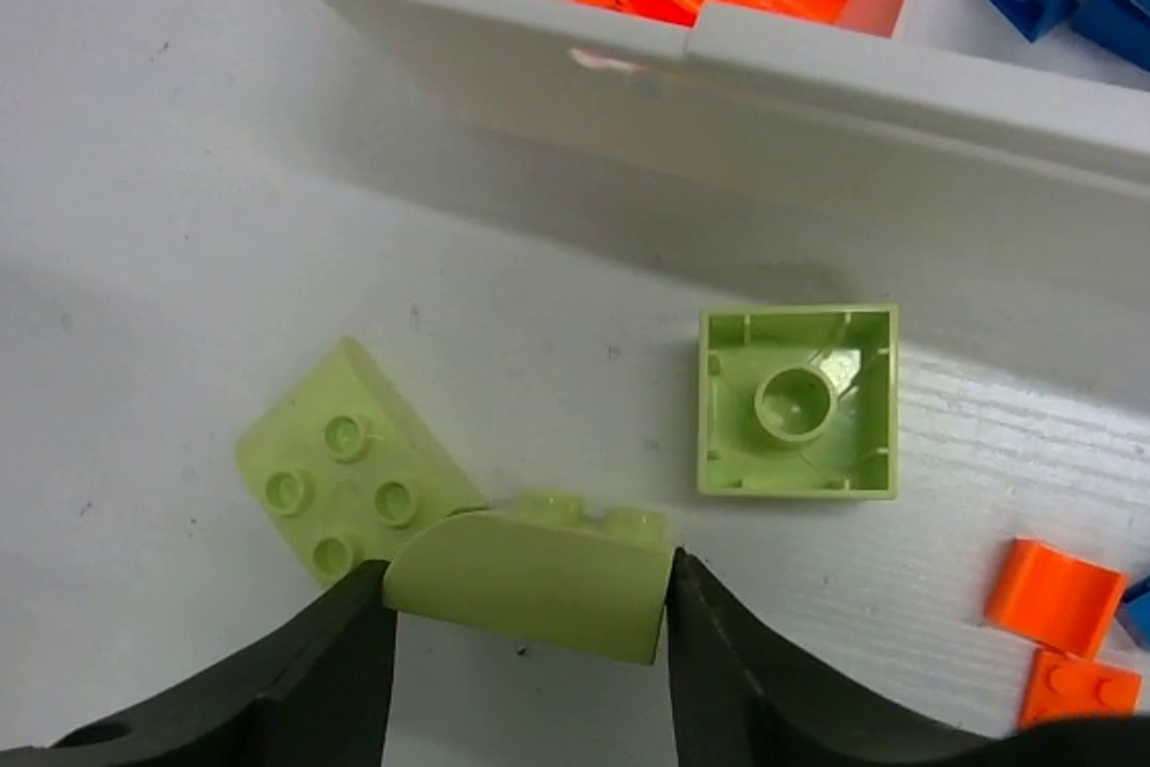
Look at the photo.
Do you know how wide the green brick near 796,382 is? Approx. 3.1 centimetres.
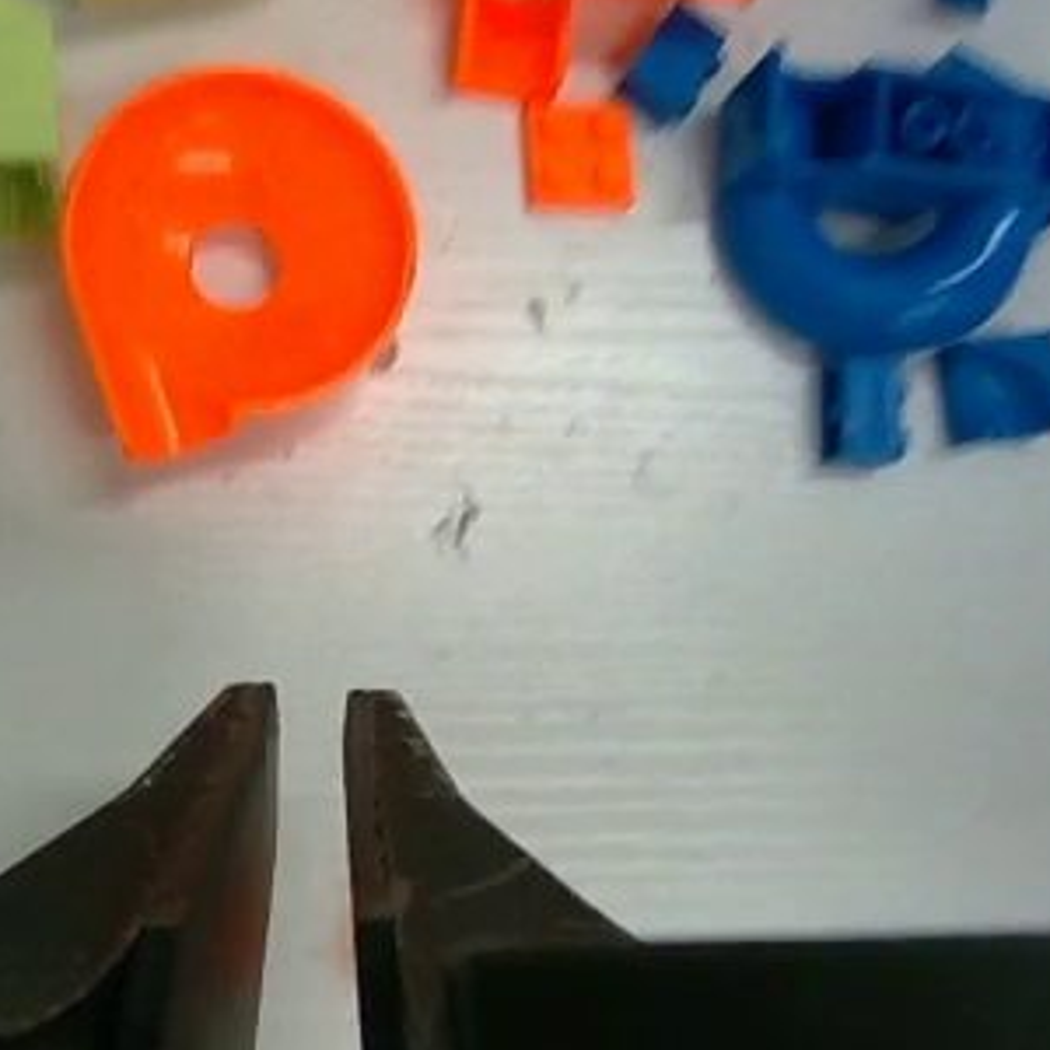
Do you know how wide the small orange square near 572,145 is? Approx. 1.6 centimetres.
